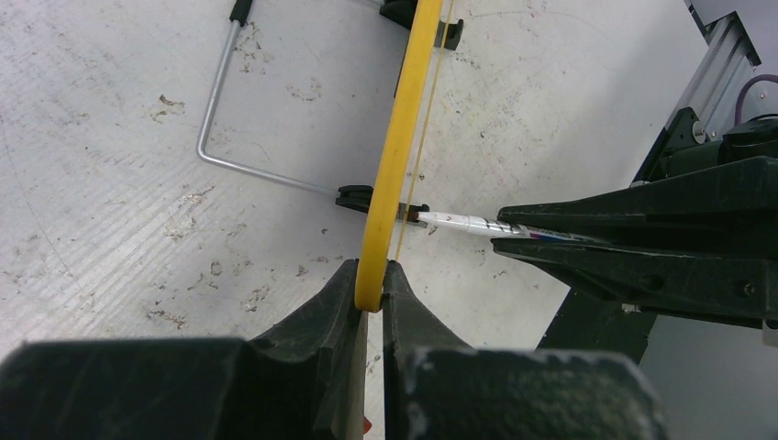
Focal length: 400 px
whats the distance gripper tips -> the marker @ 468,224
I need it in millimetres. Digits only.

88

